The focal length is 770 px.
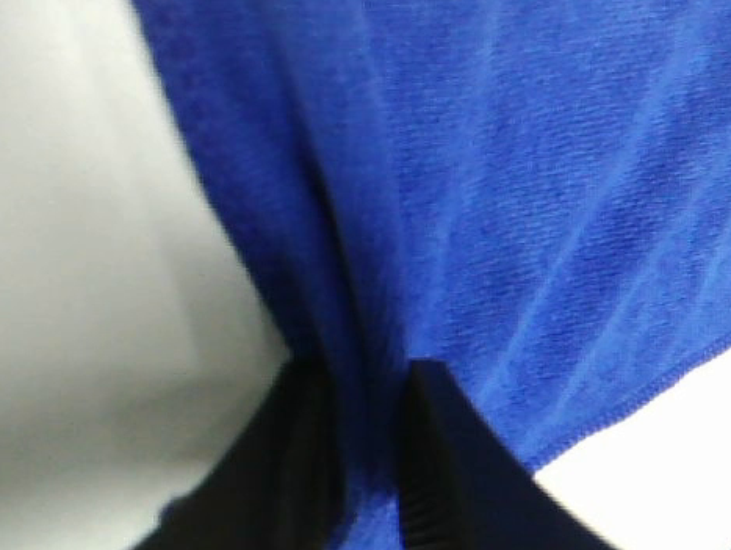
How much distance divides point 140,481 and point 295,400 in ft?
0.078

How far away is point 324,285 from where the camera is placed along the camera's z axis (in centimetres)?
10.7

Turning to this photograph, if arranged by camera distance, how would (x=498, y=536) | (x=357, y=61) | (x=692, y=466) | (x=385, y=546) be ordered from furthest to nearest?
(x=692, y=466) → (x=385, y=546) → (x=357, y=61) → (x=498, y=536)

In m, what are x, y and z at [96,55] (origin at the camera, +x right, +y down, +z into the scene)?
(-0.029, -0.024, 0.082)

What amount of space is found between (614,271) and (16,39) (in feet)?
0.414

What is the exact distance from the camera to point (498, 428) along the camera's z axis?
0.522 feet

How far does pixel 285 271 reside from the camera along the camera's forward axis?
0.104 m

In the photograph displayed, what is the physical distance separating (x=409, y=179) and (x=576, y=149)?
44mm

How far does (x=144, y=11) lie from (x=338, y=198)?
34 millimetres

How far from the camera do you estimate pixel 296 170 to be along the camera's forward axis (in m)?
0.098

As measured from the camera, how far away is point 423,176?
0.114m

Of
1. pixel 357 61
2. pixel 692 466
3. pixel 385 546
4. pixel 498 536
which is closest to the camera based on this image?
pixel 498 536

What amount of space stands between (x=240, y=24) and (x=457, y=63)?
0.121 feet

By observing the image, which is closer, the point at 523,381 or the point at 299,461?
the point at 299,461

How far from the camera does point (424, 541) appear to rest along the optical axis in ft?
0.309

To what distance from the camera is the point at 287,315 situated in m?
0.109

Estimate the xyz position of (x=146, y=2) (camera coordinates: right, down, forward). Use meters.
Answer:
(-0.024, -0.029, 0.082)

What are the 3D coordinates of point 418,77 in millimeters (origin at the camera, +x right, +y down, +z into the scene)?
(8, -28, 107)

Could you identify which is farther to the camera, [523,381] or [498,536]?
[523,381]

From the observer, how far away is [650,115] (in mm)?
154

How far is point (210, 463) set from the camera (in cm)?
11.3

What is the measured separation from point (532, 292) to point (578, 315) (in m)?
0.022

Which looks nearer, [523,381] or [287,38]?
[287,38]
